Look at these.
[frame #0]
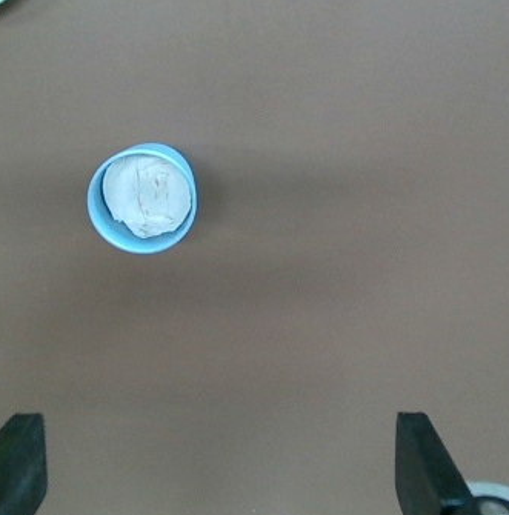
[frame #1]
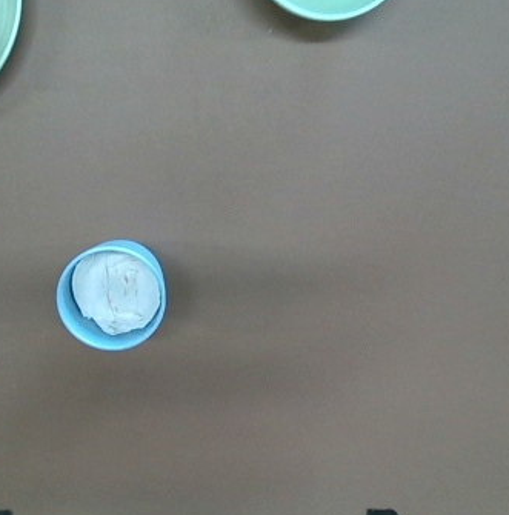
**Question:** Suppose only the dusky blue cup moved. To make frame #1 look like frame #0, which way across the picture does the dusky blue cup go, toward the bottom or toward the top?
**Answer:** Toward the top

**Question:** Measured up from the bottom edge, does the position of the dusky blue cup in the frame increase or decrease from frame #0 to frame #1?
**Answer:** Decrease

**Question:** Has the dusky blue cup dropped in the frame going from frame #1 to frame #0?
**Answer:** No

